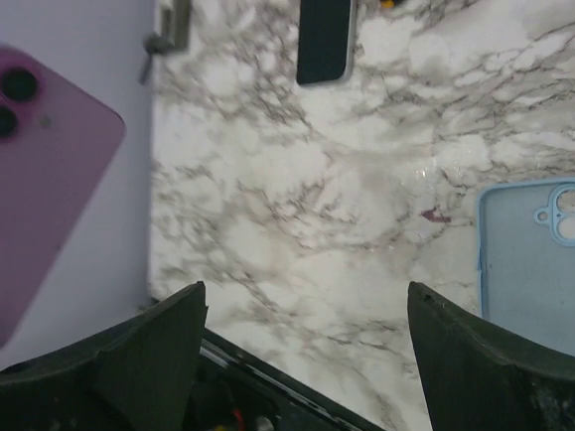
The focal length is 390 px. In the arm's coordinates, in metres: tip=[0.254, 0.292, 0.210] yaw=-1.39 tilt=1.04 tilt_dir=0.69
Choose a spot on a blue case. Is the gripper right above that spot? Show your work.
Blue case: pixel (539, 268)
Spot straight below the gripper: (479, 261)
Error right in the picture ≈ 0.043 m
Error up in the picture ≈ -0.005 m
Picture right, in the arm's axes = (cos(yaw), sin(yaw)) = (cos(-1.39), sin(-1.39)) = (0.180, -0.984)
Picture up, in the arm's axes = (-sin(yaw), cos(yaw)) = (0.984, 0.180)
Move = error right * picture right + error up * picture up = 0.043 * (0.180, -0.984) + (-0.005) * (0.984, 0.180) = (0.003, -0.043) m
Goal = tip + move = (0.254, 0.292) + (0.003, -0.043) = (0.257, 0.249) m
Distance to move = sqrt(0.003^2 + (-0.043)^2) = 0.043 m
Lined up (within 0.02 m)? 0.043 >= 0.02, so no
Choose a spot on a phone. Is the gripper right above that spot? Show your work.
Phone: pixel (328, 20)
Spot straight below the gripper: (479, 261)
Error right in the picture ≈ -0.136 m
Error up in the picture ≈ 0.231 m
Picture right, in the arm's axes = (cos(yaw), sin(yaw)) = (cos(-1.39), sin(-1.39)) = (0.180, -0.984)
Picture up, in the arm's axes = (-sin(yaw), cos(yaw)) = (0.984, 0.180)
Move = error right * picture right + error up * picture up = -0.136 * (0.180, -0.984) + 0.231 * (0.984, 0.180) = (0.203, 0.175) m
Goal = tip + move = (0.254, 0.292) + (0.203, 0.175) = (0.457, 0.467) m
Distance to move = sqrt(0.203^2 + 0.175^2) = 0.268 m
Lined up (within 0.02 m)? 0.268 >= 0.02, so no
